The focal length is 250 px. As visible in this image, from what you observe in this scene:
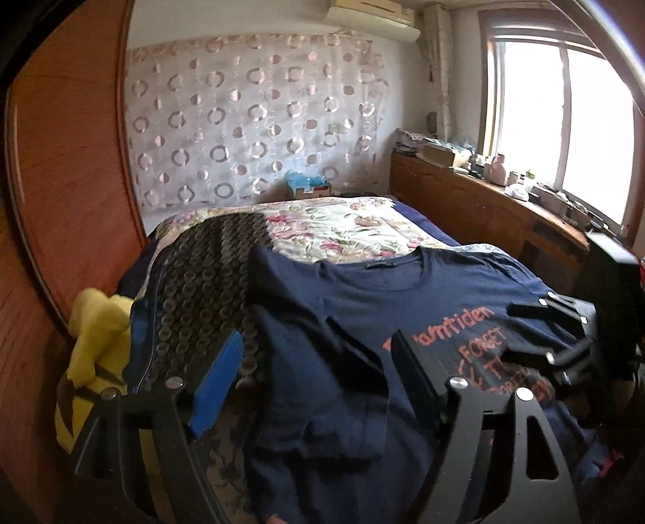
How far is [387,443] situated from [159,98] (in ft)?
7.203

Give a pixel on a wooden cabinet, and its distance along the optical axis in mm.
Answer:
(484, 210), 1331 mm

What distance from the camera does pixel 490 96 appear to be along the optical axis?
125.6cm

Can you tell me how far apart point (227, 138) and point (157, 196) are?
2.448 feet

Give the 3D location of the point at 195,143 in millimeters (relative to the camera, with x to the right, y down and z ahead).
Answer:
(-928, -977, 1571)

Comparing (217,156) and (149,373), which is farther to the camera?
(217,156)

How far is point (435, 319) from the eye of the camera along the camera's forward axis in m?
0.301

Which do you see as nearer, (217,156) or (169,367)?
(169,367)

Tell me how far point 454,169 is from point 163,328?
1.943 m

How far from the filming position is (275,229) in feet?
3.676

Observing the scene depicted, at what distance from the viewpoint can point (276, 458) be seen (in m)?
0.151

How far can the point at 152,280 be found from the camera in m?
0.270

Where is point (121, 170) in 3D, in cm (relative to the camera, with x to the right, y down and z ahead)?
(-81.5, -42.2, 74.2)

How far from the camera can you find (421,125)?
197.2 cm

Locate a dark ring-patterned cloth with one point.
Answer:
(202,282)

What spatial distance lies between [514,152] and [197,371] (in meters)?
2.238

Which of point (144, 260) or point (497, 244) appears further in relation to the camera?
point (497, 244)

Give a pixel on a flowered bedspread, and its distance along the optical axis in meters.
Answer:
(343, 226), 1.171 meters

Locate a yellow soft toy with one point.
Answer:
[97,343]

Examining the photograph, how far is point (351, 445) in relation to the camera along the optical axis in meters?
0.164

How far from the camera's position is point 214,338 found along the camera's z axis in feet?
0.701
